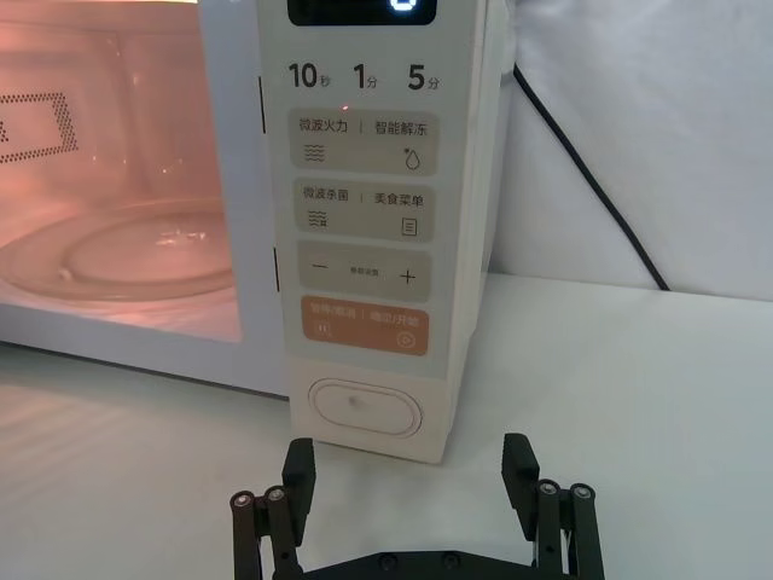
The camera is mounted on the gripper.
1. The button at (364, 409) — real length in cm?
5.7 cm
